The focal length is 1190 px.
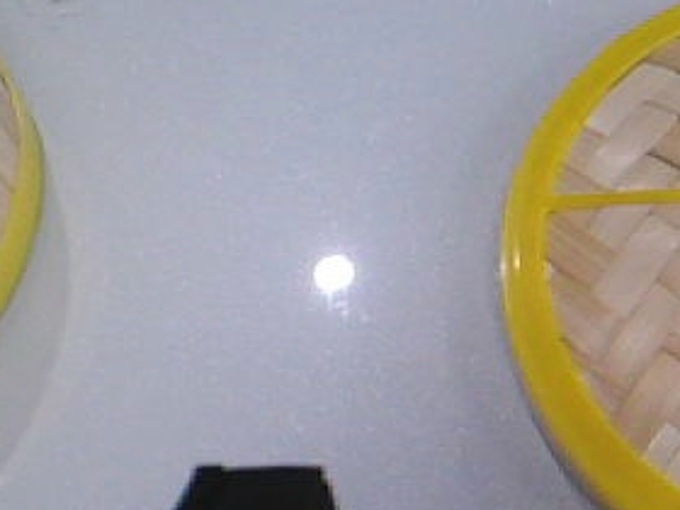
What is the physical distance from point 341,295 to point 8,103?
0.444 ft

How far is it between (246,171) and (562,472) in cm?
15.6

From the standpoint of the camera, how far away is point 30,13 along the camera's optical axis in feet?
1.592

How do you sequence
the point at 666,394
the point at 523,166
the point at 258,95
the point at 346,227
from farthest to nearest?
the point at 258,95
the point at 346,227
the point at 523,166
the point at 666,394

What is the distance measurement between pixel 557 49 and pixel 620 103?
0.054 metres

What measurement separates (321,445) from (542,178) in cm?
10.7

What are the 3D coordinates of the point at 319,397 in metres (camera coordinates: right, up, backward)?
(-0.006, -0.044, -0.373)

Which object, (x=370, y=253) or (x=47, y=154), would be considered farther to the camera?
(x=47, y=154)

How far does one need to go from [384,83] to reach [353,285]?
84 mm

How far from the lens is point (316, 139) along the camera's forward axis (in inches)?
16.76

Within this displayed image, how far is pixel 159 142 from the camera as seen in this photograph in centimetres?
43.9

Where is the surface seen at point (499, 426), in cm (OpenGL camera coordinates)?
(4.8, -5.1, -35.7)

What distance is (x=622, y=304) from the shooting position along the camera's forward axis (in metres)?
0.340

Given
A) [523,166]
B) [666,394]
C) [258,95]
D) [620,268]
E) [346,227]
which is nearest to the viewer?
[666,394]

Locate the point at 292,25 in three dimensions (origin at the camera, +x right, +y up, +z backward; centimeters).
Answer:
(-1.8, 8.7, -45.6)

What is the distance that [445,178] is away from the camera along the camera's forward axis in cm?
40.7

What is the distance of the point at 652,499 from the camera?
0.313 meters

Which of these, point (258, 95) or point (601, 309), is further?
point (258, 95)

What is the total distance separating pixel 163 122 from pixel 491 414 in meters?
0.167

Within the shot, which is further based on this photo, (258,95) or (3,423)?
(258,95)

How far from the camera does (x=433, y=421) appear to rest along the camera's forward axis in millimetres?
362

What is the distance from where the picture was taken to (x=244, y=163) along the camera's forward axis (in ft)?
1.398

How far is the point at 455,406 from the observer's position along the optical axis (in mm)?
363
